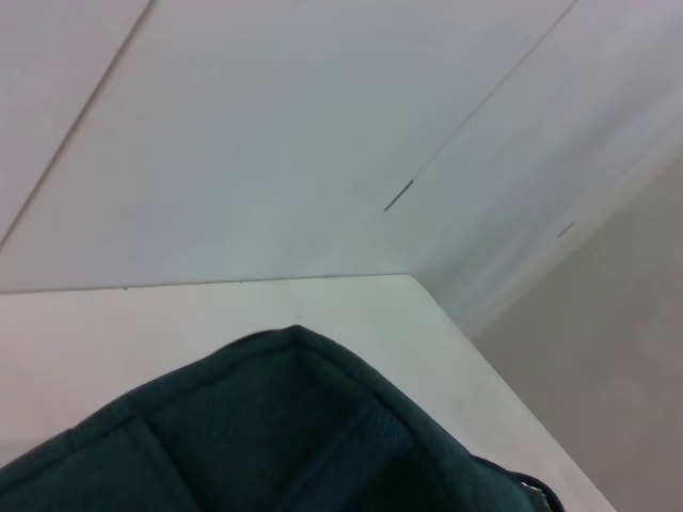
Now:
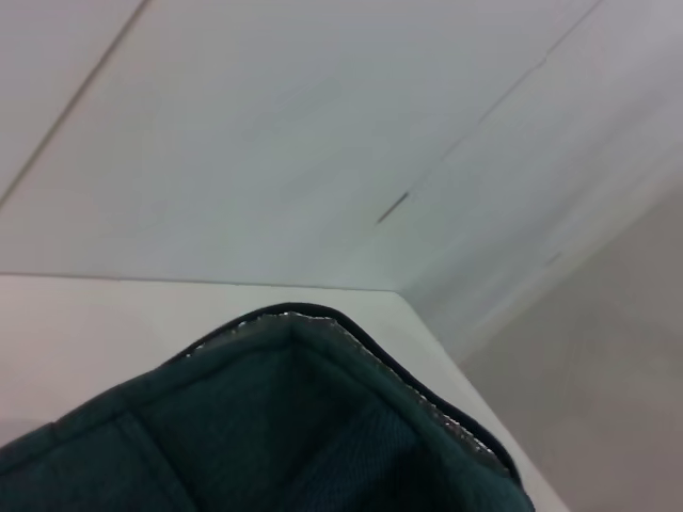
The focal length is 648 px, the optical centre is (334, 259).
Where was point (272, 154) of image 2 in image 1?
[275, 155]
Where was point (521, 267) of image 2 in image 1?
[531, 241]
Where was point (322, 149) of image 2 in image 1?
[325, 146]
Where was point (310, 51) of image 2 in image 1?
[307, 54]
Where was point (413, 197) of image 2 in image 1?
[419, 184]
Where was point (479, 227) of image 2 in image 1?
[487, 207]
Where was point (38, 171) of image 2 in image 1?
[47, 190]
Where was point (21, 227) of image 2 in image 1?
[34, 244]
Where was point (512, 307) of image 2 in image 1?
[525, 280]
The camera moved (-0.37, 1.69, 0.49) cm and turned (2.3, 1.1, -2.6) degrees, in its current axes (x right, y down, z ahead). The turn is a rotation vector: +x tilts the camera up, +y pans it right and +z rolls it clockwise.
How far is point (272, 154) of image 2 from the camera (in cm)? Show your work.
Match in image 1: (275, 155)
Lens distortion: small
With the camera's turn undone = (275, 155) rotated by (-2.3, -1.1, 2.6) degrees = (267, 179)
Parallax in y = 179 - 154 = 25 px
Pixels from centre = 179 - 259 = -80 px
Depth = (focal length · move down - pixels from centre · move ahead) / parallax = (648 · 1.69 - (-80) · 0.49) / 25 = (1095.12 - (-39.2)) / 25 = 1134.32 / 25 = 45.4 cm
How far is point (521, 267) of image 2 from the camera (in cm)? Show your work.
Match in image 1: (531, 241)
Lens distortion: small
With the camera's turn undone = (531, 241) rotated by (-2.3, -1.1, 2.6) degrees = (518, 276)
Parallax in y = 276 - 267 = 9 px, too small to triangulate
Estimated depth ≈ 119.4 cm
